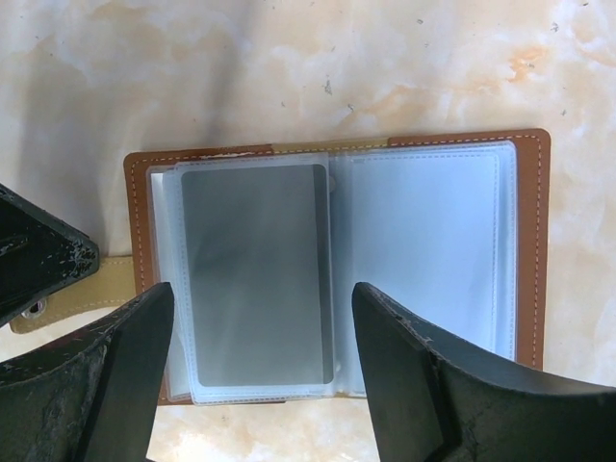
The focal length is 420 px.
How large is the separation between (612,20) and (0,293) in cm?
23.1

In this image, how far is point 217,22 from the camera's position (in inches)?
6.15

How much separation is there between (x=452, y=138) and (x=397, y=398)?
4.03 inches

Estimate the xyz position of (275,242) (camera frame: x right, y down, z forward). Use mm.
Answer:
(-12, 4, 157)

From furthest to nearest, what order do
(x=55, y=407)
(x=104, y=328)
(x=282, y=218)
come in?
1. (x=282, y=218)
2. (x=104, y=328)
3. (x=55, y=407)

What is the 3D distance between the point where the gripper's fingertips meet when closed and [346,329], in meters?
0.039

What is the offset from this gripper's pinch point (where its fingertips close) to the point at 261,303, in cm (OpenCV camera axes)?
(-0.2, 0.7, 1.3)

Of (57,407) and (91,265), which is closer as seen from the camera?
(57,407)

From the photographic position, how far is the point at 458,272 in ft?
0.539

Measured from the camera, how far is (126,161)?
6.43 inches

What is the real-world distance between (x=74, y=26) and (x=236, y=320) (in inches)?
5.21

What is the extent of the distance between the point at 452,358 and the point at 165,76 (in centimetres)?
14.2

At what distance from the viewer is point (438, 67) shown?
15.9 centimetres

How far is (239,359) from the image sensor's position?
16.5cm

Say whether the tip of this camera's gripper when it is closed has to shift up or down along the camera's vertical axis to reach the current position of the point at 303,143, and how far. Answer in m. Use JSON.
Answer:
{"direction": "up", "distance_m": 0.055}

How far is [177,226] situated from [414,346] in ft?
0.338

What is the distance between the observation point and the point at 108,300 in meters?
0.171

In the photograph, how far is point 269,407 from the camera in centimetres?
17.8

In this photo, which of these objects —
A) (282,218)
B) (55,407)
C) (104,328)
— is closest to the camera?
(55,407)

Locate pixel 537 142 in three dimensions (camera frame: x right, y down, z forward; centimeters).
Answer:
(8.5, -3.3, 16.2)

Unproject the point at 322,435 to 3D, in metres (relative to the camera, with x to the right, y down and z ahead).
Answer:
(0.006, 0.088, 0.180)

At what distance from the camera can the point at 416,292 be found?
0.537 feet

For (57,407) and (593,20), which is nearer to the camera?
(57,407)

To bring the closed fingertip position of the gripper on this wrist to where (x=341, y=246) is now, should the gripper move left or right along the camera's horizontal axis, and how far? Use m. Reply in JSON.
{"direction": "right", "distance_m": 0.029}

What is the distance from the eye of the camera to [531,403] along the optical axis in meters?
0.052

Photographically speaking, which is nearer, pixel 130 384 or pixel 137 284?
pixel 130 384

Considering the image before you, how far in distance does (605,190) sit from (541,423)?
0.147 meters
